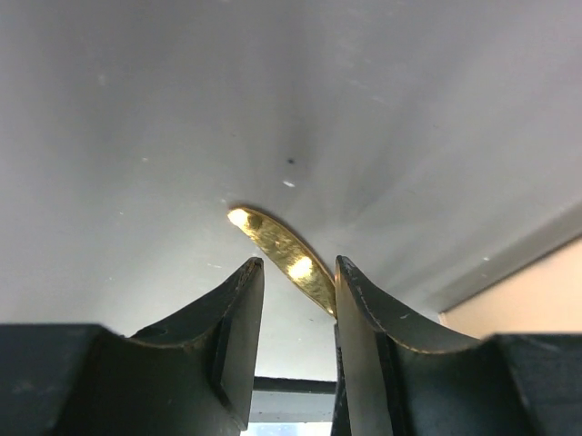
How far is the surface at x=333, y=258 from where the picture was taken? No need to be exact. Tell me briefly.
In this image, the depth of the surface at x=333, y=258 is roughly 7 in.
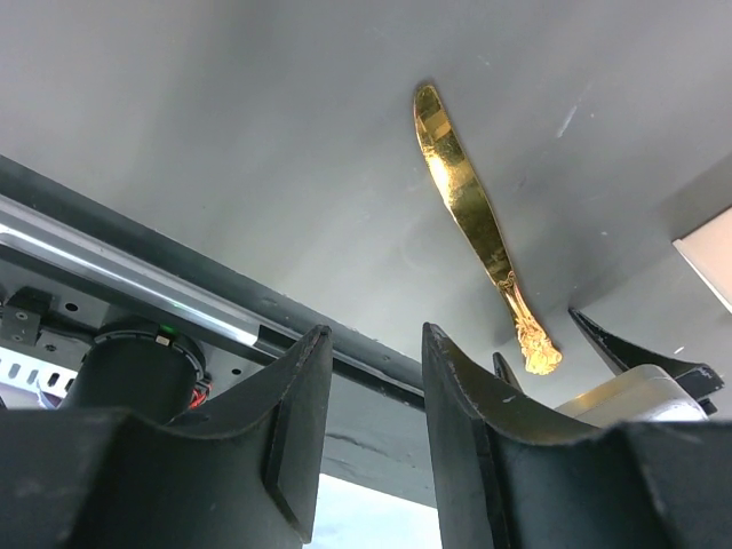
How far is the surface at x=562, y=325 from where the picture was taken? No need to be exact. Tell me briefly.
In this image, the depth of the surface at x=562, y=325 is roughly 12 in.
